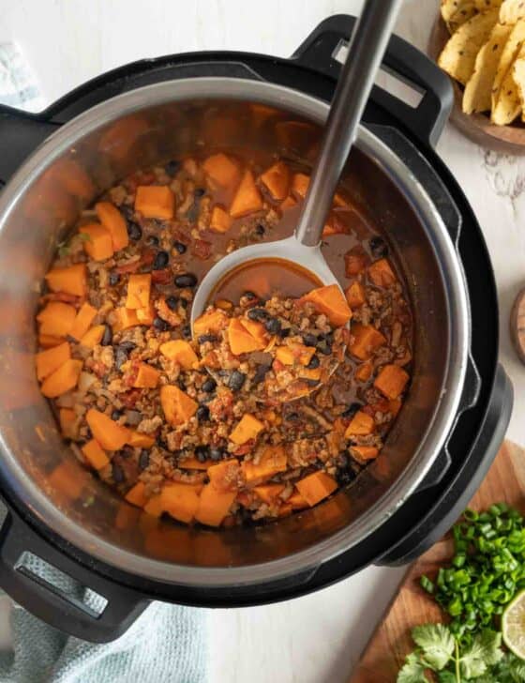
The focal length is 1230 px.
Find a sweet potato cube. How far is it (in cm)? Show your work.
Location: (330, 303)
Edges: (312, 289), (349, 319)
Apparent span = sqrt((349 - 312)**2 + (319 - 289)**2) = 48 px
Actual span ~ 2.7 cm
Distance = focal length * actual span / apparent span = 1230 * 2.7 / 48 = 69.2 cm
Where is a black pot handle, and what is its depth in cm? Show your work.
Location: (394, 63)
Edges: (313, 31), (448, 113)
Apparent span = sqrt((448 - 313)**2 + (113 - 31)**2) = 158 px
Actual span ~ 8.2 cm
Distance = focal length * actual span / apparent span = 1230 * 8.2 / 158 = 63.8 cm
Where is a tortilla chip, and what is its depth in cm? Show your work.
Location: (485, 71)
Edges: (471, 113), (502, 23)
Apparent span = sqrt((502 - 471)**2 + (113 - 23)**2) = 95 px
Actual span ~ 5.5 cm
Distance = focal length * actual span / apparent span = 1230 * 5.5 / 95 = 71.2 cm
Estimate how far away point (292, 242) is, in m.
0.693
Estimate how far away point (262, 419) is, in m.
0.702
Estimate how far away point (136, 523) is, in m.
0.698
